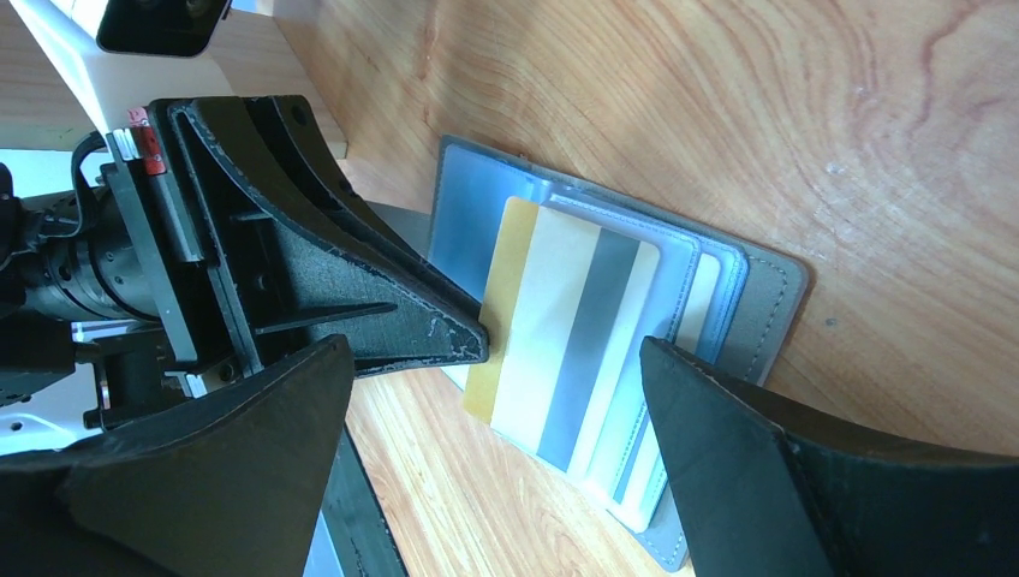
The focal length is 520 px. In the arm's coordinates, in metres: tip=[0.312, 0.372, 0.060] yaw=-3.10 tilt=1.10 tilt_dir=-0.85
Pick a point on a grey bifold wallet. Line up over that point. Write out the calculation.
Grey bifold wallet: at (740, 285)
Where the gripper would land: (557, 334)
Offset right in the image ≈ 0.054 m
Offset up in the image ≈ 0.020 m
Image right, in the arm's axes = (cos(yaw), sin(yaw)) = (cos(-3.10), sin(-3.10)) = (-0.999, -0.042)
Image up, in the arm's axes = (-sin(yaw), cos(yaw)) = (0.042, -0.999)
Move = offset right * image right + offset up * image up = 0.054 * (-0.999, -0.042) + 0.020 * (0.042, -0.999) = (-0.053, -0.022) m
Goal = tip + move = (0.312, 0.372) + (-0.053, -0.022) = (0.259, 0.350) m
Distance to move = sqrt((-0.053)^2 + (-0.022)^2) = 0.057 m
Lined up before the move (within 0.02 m)? 0.057 >= 0.02, so no
